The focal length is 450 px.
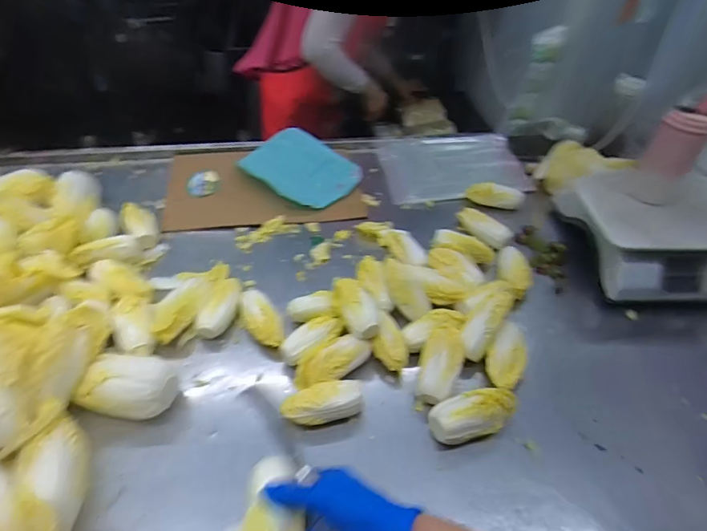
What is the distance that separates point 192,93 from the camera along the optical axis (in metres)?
2.44

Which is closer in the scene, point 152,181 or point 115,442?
point 115,442

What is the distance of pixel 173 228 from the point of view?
920 millimetres

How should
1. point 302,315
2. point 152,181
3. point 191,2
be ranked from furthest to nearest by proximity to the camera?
point 191,2, point 152,181, point 302,315

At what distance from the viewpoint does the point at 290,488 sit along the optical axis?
42.1 cm

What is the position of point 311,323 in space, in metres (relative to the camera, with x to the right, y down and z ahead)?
(-0.066, 0.091, 0.702)

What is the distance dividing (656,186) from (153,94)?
2.48 m

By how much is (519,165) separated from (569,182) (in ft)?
0.66

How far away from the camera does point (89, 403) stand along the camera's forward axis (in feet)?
1.90

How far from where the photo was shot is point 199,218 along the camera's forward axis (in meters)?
0.95

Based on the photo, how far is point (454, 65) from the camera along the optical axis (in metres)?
1.73

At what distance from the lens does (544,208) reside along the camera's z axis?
1.02 meters

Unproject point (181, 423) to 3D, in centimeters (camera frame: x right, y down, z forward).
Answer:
(-23.3, 21.4, 60.7)

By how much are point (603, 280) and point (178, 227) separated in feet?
2.69

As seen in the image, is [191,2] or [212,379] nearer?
[212,379]

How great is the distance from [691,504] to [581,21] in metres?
1.02

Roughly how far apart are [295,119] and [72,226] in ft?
2.42

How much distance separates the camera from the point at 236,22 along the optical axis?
1885 millimetres

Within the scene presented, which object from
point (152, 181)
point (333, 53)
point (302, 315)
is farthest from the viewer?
point (333, 53)

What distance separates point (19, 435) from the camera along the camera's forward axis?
51.3cm

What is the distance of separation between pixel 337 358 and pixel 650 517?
44.8cm

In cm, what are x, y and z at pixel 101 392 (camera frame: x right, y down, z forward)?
(-32.4, 16.3, 57.5)

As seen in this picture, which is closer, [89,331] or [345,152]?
[89,331]
